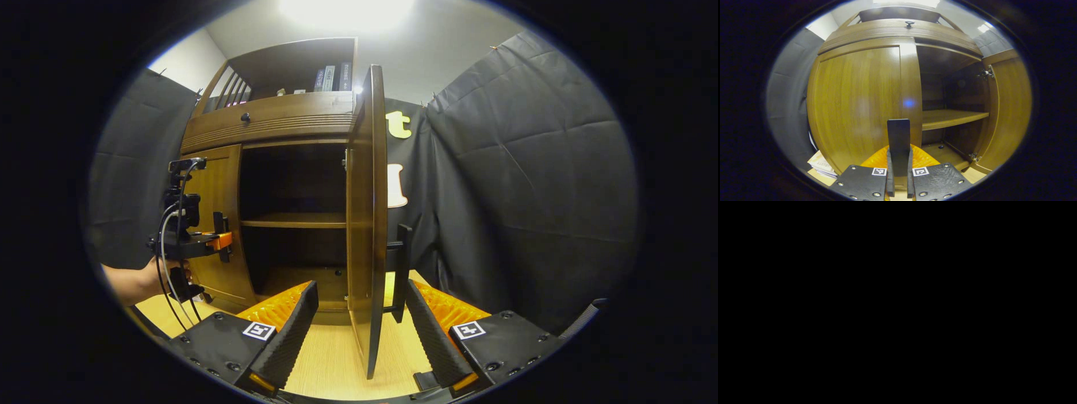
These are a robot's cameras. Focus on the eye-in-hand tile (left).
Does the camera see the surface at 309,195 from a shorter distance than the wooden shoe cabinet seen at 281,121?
no
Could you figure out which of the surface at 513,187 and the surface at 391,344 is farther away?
the surface at 513,187
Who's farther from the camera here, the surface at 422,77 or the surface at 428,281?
the surface at 422,77
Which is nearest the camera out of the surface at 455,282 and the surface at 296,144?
the surface at 296,144
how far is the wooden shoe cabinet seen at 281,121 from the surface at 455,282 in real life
45.2 in
